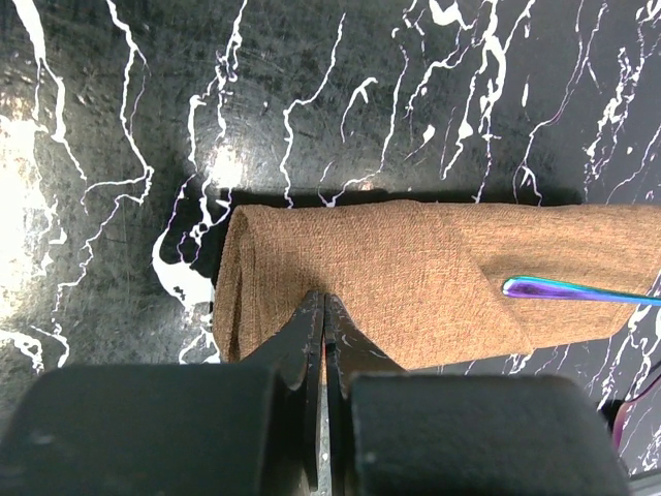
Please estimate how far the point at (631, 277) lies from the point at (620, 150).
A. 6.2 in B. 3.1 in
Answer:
B.
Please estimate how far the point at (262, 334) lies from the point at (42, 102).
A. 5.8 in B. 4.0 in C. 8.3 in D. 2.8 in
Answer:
B.
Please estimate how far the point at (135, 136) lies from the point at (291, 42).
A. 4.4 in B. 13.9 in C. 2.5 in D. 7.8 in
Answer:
C.
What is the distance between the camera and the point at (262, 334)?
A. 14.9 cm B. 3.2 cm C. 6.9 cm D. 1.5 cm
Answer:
A.
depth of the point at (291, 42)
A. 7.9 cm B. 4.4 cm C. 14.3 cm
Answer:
C.
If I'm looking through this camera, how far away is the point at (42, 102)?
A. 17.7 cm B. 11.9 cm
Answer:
B.
